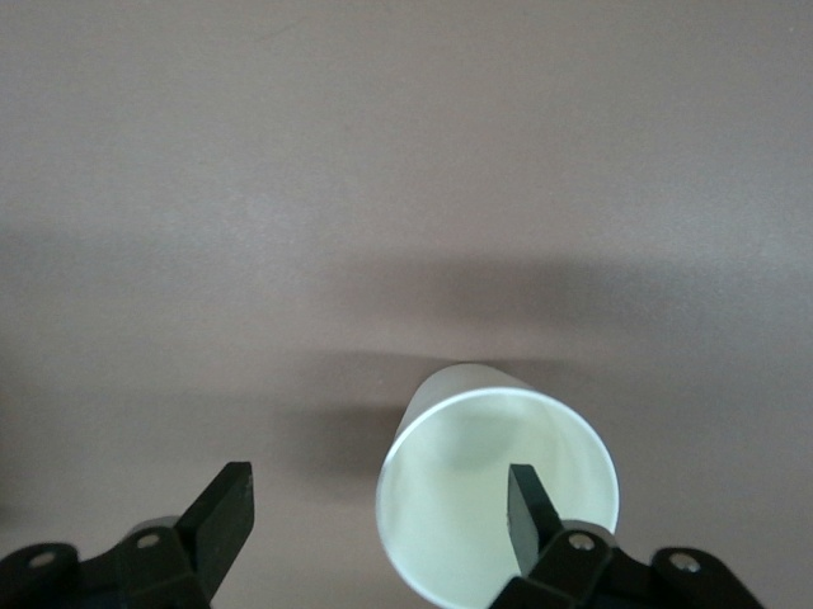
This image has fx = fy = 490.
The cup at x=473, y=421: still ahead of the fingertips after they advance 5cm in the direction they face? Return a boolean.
true
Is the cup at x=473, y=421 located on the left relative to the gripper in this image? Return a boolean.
false
